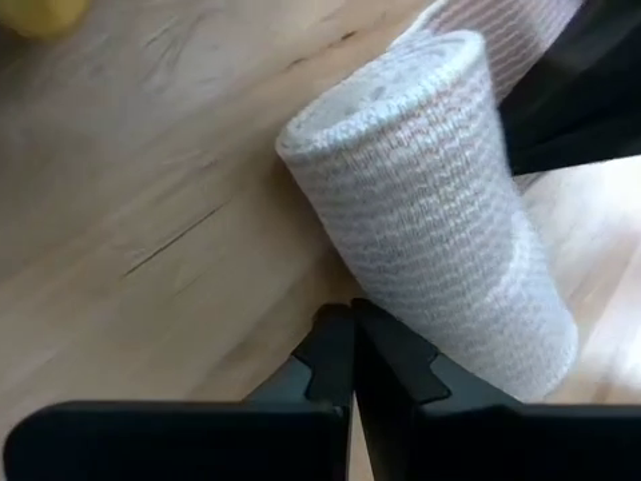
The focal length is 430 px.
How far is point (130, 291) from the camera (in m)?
0.08
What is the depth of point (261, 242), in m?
0.10
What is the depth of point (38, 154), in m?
0.07
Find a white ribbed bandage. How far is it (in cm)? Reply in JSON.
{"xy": [389, 147], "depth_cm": 8.0}
